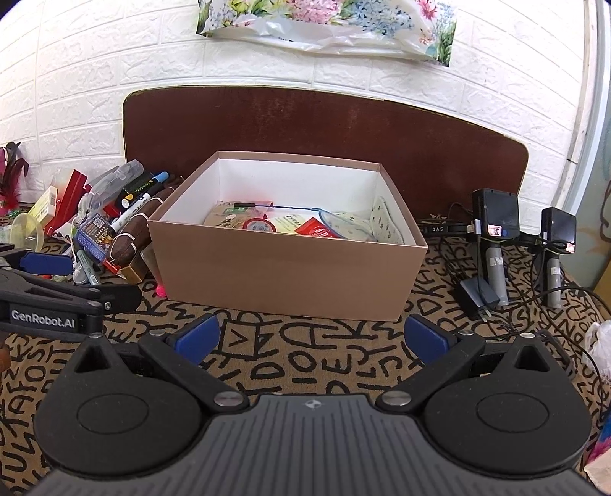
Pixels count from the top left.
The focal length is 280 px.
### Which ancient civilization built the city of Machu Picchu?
Machu Picchu was built by the Inca civilization.

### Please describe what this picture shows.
The picture shows an open brown box with a white interior holding assorted small items on a patterned cloth, with black robotic grippers in the foreground, a pile of assorted objects on the left, and black devices with cables on the right.

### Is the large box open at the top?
Yes, the large box is open at the top.

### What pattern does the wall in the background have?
The wall has a white brick pattern.

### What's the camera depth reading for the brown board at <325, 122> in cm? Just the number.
46.4

